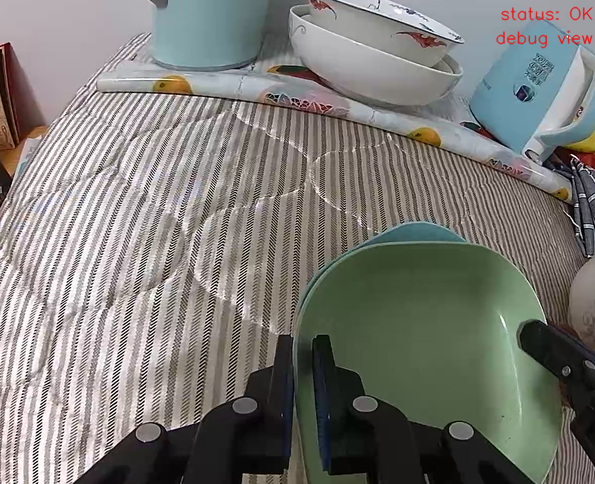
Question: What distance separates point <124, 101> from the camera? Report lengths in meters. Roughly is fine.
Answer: Depth: 0.24 metres.

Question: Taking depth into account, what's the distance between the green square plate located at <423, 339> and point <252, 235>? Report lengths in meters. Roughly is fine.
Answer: 0.12 metres or so.

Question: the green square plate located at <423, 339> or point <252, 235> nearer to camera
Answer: The green square plate located at <423, 339>.

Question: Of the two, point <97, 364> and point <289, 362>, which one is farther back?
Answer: Point <97, 364> is farther.

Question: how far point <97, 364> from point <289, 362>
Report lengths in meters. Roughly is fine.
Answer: Best guess: 0.12 metres.

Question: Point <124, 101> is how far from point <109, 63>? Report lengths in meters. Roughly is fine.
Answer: It's about 0.11 metres.

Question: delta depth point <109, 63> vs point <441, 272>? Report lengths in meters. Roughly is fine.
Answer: Point <109, 63> is farther by 0.13 metres.

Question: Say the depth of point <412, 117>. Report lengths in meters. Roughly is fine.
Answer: It's 0.28 metres away.

